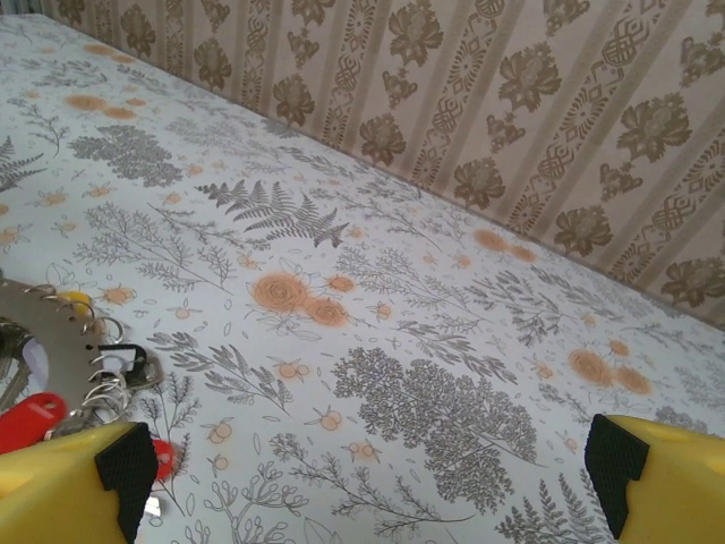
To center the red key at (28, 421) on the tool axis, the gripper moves 17.6 cm left and 9.5 cm down.
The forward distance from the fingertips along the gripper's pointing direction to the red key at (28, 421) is 10.5 cm.
